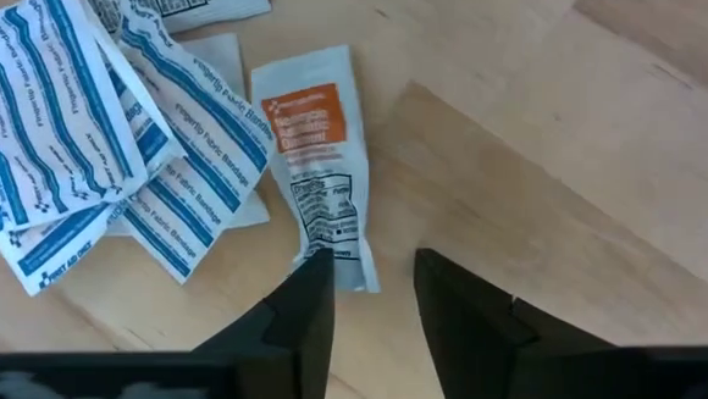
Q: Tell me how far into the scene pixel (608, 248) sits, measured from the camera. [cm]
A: 9.7 centimeters
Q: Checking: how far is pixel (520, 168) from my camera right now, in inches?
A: 3.8 inches
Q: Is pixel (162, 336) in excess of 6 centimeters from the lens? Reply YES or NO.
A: YES
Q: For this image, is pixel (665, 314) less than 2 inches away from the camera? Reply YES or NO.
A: NO
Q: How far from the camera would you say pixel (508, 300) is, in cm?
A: 7.5 centimeters
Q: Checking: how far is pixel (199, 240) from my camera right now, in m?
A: 0.113 meters
